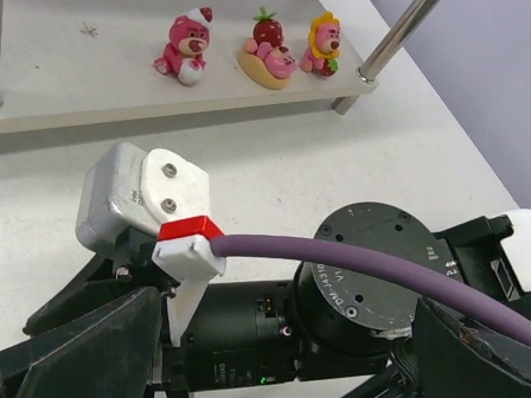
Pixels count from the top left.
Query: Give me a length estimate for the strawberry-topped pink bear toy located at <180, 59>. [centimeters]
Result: About 6.5 centimeters
